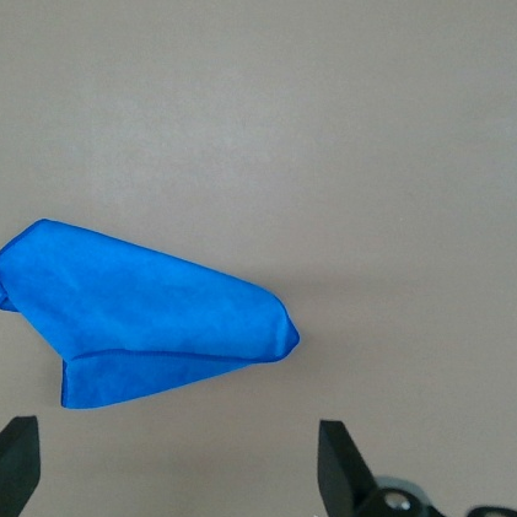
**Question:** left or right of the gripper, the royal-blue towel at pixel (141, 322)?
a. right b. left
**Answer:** b

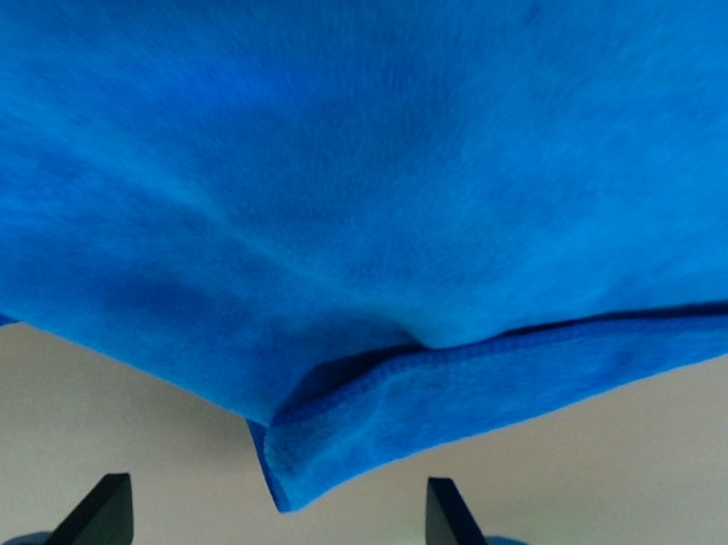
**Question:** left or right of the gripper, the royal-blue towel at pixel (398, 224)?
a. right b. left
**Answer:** a

